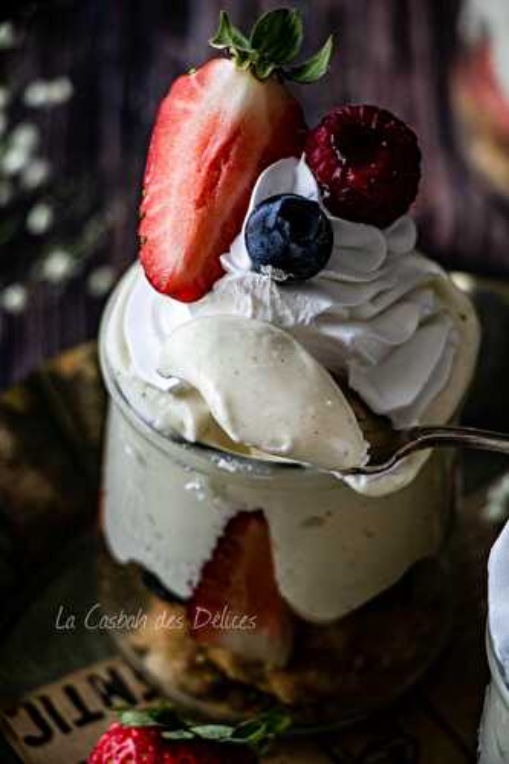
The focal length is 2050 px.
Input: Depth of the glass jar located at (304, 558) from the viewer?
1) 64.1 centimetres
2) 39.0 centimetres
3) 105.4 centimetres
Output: 2
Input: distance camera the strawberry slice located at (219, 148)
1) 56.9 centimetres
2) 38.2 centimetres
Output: 2
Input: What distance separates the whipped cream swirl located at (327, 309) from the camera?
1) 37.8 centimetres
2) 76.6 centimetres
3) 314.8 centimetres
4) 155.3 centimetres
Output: 1
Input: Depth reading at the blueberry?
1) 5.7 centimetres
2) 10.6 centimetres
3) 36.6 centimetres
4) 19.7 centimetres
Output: 3
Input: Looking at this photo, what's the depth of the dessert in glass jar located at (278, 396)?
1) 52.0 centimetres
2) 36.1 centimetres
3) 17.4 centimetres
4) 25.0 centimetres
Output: 2
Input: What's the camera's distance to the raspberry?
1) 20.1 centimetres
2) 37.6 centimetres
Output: 2
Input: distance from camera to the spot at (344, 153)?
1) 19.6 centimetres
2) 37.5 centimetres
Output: 2
